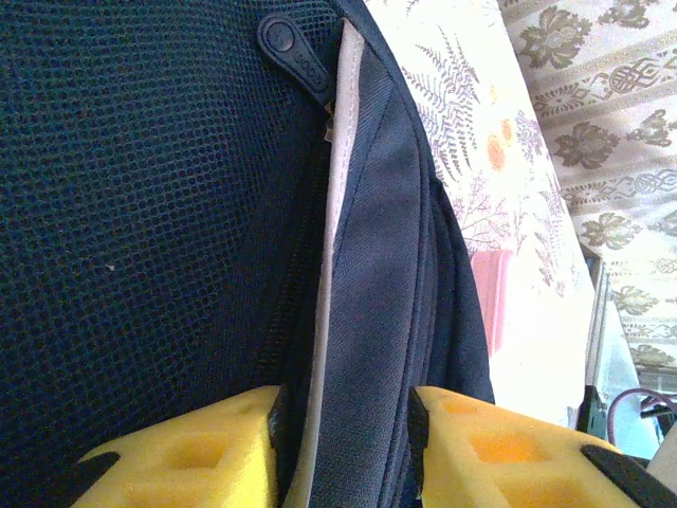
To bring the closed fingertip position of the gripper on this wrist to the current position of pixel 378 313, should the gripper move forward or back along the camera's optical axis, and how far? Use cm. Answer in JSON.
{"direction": "forward", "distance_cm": 2.4}

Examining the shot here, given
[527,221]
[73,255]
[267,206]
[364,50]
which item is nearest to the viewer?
[73,255]

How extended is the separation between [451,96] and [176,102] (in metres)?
0.265

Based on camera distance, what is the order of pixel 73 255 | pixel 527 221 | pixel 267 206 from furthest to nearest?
pixel 527 221 > pixel 267 206 > pixel 73 255

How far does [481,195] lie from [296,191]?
0.258m

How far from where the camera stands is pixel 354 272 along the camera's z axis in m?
0.113

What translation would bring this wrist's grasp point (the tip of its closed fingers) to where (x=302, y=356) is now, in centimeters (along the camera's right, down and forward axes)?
(-1.2, -1.0, 0.6)

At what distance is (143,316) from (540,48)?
540 mm

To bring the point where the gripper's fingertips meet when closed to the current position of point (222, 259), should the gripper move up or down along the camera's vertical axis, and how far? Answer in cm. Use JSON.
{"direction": "up", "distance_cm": 3.3}

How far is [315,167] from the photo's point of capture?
0.117m

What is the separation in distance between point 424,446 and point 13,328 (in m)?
0.076

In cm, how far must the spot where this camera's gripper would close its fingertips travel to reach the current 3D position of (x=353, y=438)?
1.6

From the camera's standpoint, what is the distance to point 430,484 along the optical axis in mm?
76

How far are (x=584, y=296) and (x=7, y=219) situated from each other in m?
0.591

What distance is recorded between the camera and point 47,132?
0.074m

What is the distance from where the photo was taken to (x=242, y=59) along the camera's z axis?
10.6 centimetres

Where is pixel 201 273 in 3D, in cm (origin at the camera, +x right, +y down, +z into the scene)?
(-3.0, 0.4, 8.9)

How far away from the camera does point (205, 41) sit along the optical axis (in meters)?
0.098

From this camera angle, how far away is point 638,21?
1.371 ft

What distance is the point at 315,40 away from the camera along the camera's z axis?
12.4 cm

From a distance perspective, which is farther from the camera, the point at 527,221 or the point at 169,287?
the point at 527,221

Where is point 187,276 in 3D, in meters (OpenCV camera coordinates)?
(-0.033, 0.005, 0.087)

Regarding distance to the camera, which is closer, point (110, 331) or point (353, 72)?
point (110, 331)

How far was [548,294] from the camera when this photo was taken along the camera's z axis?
430 millimetres

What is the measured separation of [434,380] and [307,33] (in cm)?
12.6

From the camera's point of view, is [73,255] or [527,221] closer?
[73,255]

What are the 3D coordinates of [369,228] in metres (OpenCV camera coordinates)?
(0.008, -0.008, 0.120)
